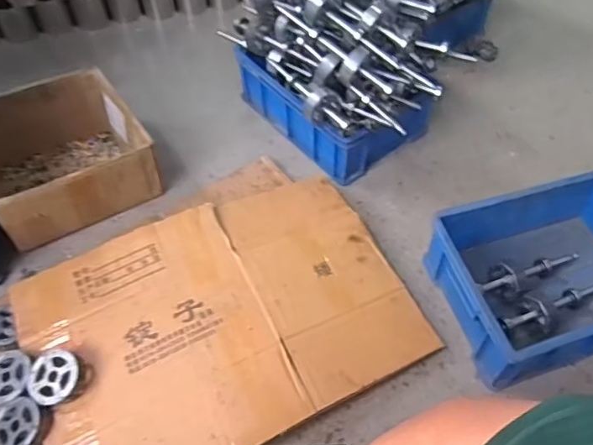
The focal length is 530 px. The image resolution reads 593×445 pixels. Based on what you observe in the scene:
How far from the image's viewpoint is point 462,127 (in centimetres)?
125.5

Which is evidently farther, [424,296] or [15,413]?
[424,296]

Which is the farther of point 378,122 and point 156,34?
point 156,34

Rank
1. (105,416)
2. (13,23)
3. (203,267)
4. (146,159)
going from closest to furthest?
(105,416) → (203,267) → (146,159) → (13,23)

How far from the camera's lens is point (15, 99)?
1198 mm

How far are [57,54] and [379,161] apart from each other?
1.030 metres

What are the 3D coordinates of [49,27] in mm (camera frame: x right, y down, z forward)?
(-682, -549, 1562)

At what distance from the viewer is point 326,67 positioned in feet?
3.394

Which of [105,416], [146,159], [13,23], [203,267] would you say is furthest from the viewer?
[13,23]

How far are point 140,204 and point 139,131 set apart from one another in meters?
0.152

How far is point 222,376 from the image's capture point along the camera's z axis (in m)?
0.850

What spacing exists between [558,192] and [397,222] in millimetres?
327

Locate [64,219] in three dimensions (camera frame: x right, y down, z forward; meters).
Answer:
(-0.439, -0.007, 1.081)

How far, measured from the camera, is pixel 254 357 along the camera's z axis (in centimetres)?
86.4

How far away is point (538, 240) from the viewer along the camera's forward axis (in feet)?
3.369

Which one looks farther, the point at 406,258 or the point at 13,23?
the point at 13,23

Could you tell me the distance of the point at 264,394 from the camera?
2.739 feet

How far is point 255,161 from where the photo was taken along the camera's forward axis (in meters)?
1.226

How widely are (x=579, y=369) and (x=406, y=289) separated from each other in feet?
1.099

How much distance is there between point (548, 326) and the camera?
0.899 m

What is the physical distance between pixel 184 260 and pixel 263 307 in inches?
6.85

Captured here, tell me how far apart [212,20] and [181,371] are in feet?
3.798

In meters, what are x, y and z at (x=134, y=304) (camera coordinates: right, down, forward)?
(-0.269, 0.138, 0.946)
